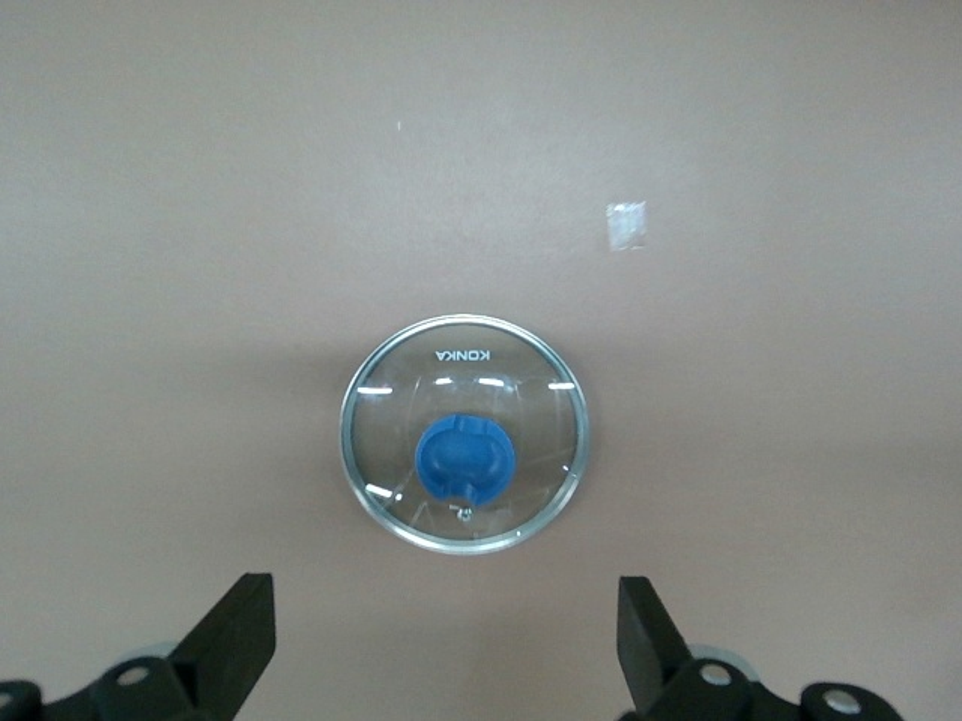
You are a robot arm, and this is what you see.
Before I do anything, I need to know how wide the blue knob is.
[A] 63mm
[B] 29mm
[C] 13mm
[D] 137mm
[A] 63mm
